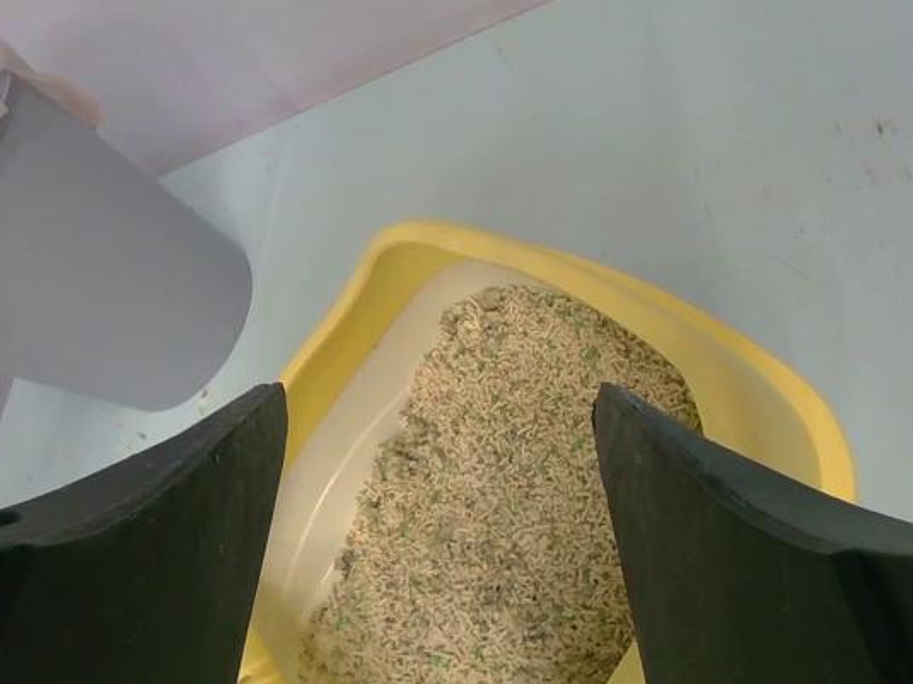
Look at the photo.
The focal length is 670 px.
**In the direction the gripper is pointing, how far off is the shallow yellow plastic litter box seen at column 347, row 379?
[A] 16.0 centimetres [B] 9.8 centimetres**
A

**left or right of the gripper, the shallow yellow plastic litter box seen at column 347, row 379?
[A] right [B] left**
B

